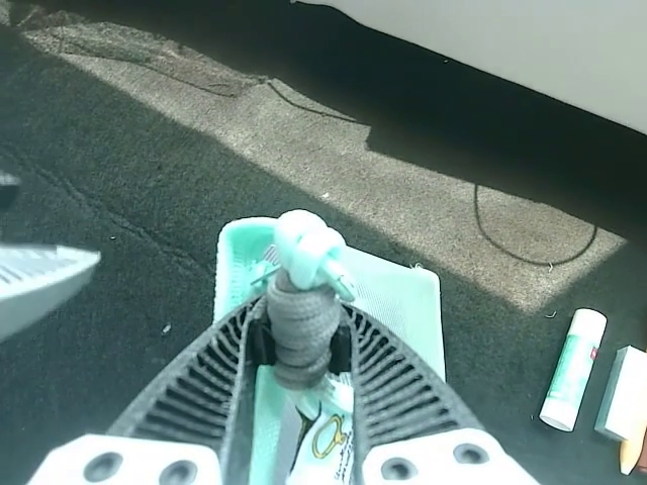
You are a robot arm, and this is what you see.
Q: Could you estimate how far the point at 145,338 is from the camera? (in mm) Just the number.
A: 337
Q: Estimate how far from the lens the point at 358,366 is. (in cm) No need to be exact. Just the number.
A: 10
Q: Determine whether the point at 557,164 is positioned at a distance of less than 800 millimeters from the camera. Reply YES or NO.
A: YES
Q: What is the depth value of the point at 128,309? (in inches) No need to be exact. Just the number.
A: 14
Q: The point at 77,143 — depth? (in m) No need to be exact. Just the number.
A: 0.42
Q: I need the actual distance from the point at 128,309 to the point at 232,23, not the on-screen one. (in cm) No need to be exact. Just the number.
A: 30
